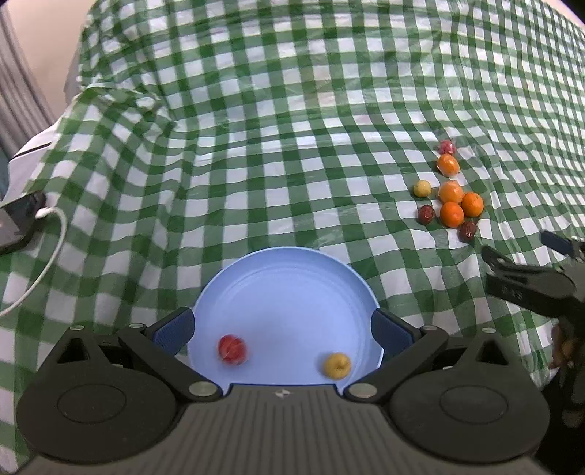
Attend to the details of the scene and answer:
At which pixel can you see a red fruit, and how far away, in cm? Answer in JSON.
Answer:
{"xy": [231, 349], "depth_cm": 24.8}

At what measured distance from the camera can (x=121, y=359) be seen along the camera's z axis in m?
0.078

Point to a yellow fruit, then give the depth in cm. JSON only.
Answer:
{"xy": [337, 364], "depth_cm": 23.5}

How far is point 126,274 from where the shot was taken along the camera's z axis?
262mm

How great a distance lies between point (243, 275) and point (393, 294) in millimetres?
171

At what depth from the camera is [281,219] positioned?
367mm

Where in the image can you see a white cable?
(53, 257)

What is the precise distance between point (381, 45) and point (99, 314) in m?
0.650

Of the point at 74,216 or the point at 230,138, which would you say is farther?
the point at 230,138

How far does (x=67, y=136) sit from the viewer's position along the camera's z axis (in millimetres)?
284

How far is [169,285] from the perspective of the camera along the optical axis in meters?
0.318

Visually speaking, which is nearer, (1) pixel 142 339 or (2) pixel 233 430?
(2) pixel 233 430

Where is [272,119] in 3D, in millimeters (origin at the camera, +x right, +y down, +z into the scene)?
(-22, -247, 498)

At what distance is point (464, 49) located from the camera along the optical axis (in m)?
0.405

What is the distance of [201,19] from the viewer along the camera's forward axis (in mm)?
368

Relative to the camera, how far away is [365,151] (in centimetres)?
43.2

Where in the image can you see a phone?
(15, 223)

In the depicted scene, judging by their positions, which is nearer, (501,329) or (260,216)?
(501,329)

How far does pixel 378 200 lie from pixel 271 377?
27.7cm

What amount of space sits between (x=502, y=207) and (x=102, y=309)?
0.577 m

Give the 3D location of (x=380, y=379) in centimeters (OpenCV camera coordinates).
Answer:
(2.5, 3.6, 6.3)

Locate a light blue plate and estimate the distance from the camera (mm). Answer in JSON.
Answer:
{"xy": [285, 270], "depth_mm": 311}
